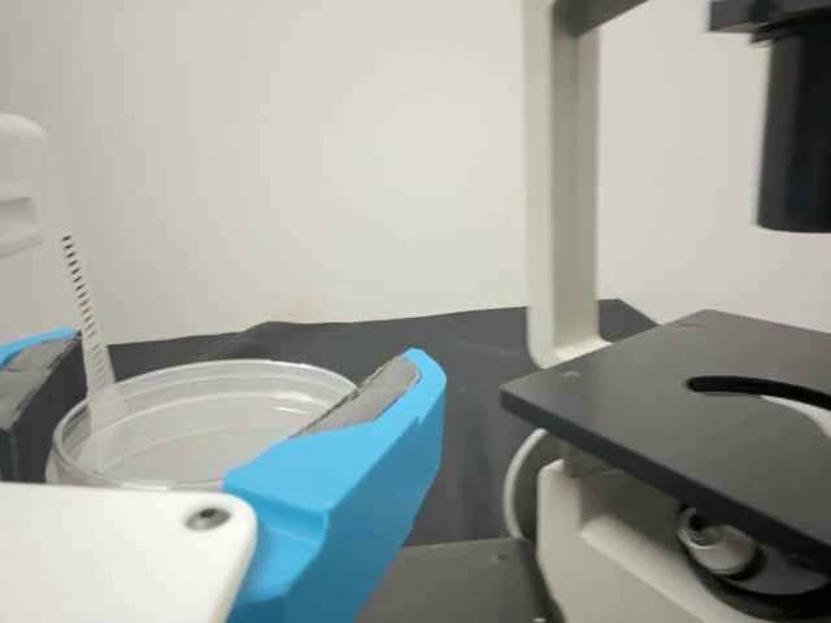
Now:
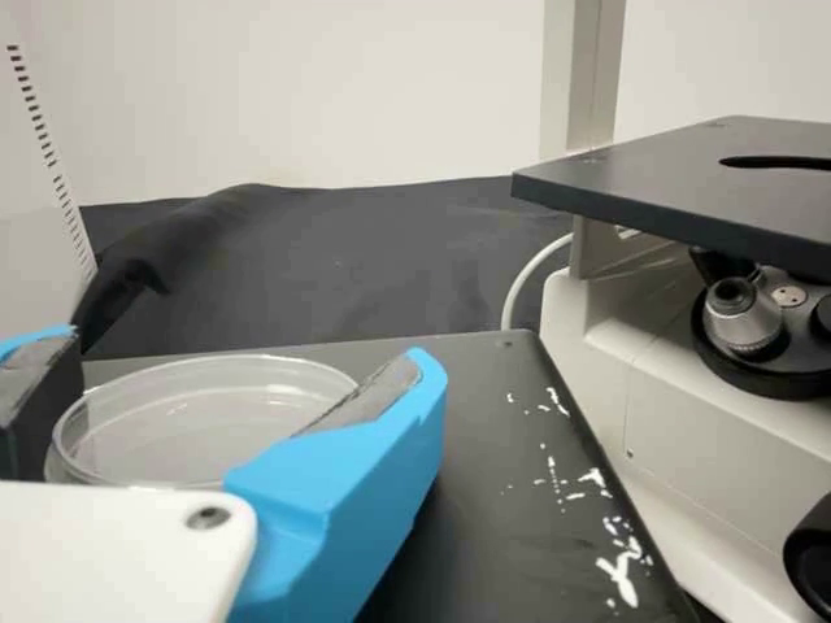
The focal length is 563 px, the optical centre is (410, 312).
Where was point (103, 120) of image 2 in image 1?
[138, 267]
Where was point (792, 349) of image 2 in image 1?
[770, 570]
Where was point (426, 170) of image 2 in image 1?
[436, 303]
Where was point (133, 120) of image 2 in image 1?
[165, 266]
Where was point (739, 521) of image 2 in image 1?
out of view
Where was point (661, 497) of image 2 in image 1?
out of view
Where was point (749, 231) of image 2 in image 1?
[704, 490]
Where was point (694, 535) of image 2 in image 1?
out of view
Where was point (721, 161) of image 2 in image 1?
[688, 382]
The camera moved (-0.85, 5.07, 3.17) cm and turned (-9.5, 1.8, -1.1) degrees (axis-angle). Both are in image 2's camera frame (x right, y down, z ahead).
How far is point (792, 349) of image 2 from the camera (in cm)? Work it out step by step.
In image 1: (770, 570)
Lens distortion: small
Corrected for the turn = (770, 570) rotated by (9.5, -1.8, 1.1) degrees = (722, 467)
Shift in y = 467 - 349 = 118 px
Pixels from centre = 467 - 312 = 155 px
Depth = (focal length * move down - pixels from centre * move ahead) / shift = (563 * 5.07 - 155 * 3.17) / 118 = (2854.41 - 491.35) / 118 = 2363.06 / 118 = 20.0 cm
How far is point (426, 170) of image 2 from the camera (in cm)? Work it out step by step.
In image 1: (436, 303)
Lens distortion: small
Corrected for the turn = (436, 303) rotated by (9.5, -1.8, 1.1) degrees = (420, 209)
Shift in y = 209 - 170 = 39 px
Pixels from centre = 209 - 312 = -103 px
Depth = (focal length * move down - pixels from centre * move ahead) / shift = (563 * 5.07 - (-103) * 3.17) / 39 = (2854.41 - (-326.51)) / 39 = 3180.92 / 39 = 81.6 cm
